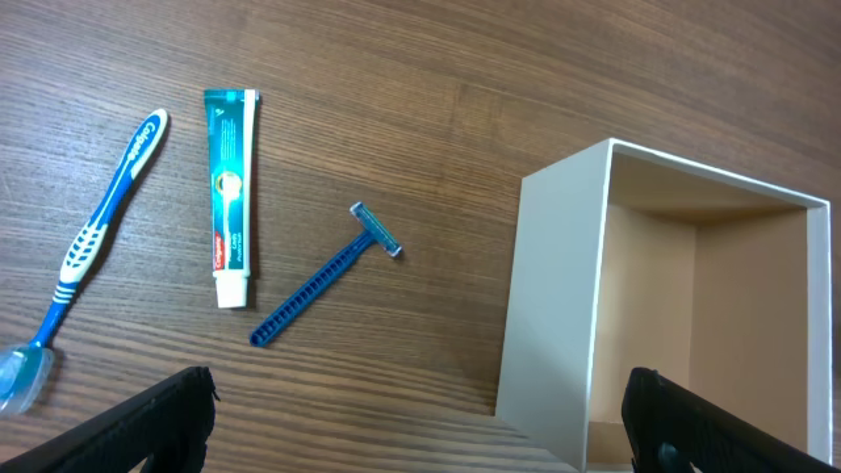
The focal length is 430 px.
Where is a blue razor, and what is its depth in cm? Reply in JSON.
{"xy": [329, 273], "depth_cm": 28.5}
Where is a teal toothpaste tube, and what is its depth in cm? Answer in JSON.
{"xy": [231, 195], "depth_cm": 26.3}
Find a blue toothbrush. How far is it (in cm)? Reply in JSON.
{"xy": [97, 225], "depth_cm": 24.7}
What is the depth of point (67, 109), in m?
0.258
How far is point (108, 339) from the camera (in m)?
0.251
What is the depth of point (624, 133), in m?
0.378
